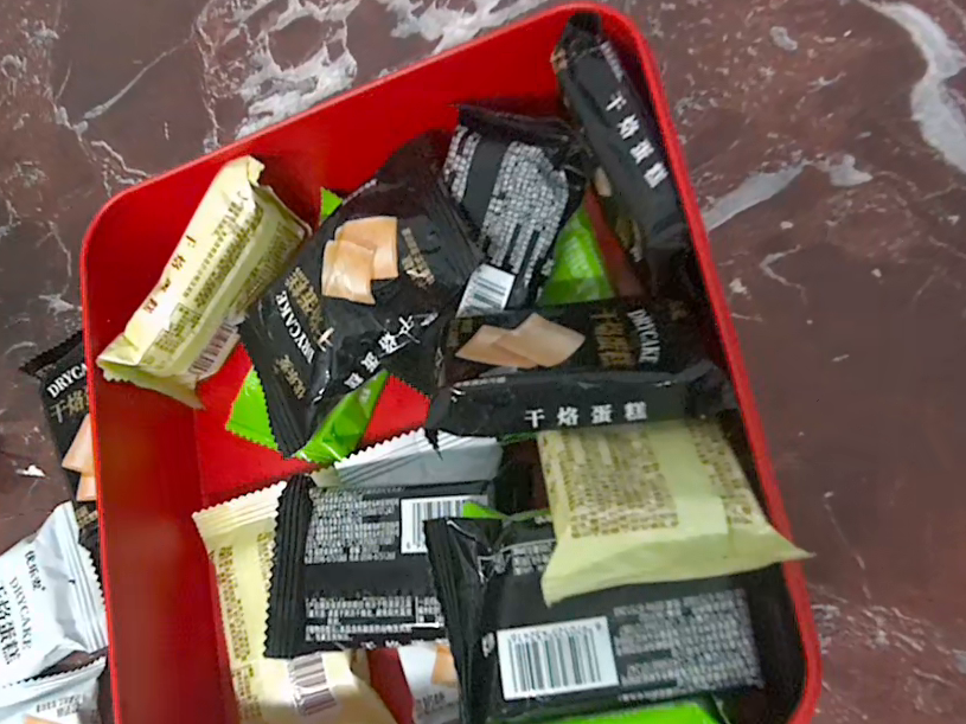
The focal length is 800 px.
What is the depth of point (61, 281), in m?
0.34
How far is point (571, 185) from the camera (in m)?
0.23
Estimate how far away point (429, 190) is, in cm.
24.4
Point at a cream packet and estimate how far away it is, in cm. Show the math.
Pixel: (245, 232)
Endpoints: (145, 386), (271, 191)
Span in pixels = √((271 − 145)² + (386 − 191)²) = 232 px
Real span ≈ 7.4 cm
Distance = focal length × real span ÷ span in pixels = 800 × 7.4 ÷ 232 = 25.5 cm
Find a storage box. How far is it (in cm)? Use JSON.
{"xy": [174, 465], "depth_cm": 28.6}
